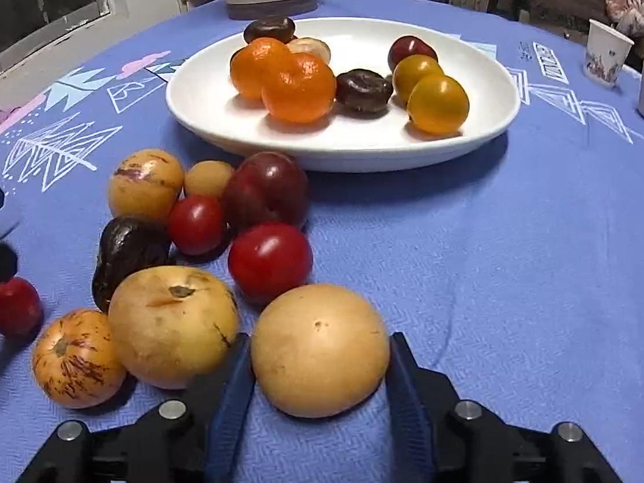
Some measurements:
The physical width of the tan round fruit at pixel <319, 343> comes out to 0.043 m.
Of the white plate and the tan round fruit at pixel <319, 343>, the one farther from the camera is the white plate.
